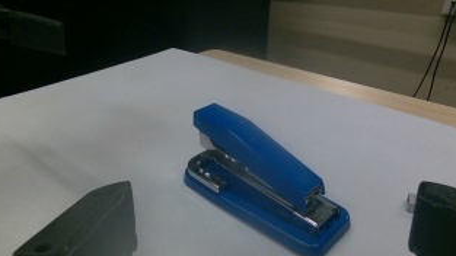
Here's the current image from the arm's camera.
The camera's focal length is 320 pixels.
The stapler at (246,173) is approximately 6 centimeters in width.
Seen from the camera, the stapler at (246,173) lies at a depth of 23 centimeters.
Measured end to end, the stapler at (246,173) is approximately 13 centimeters.
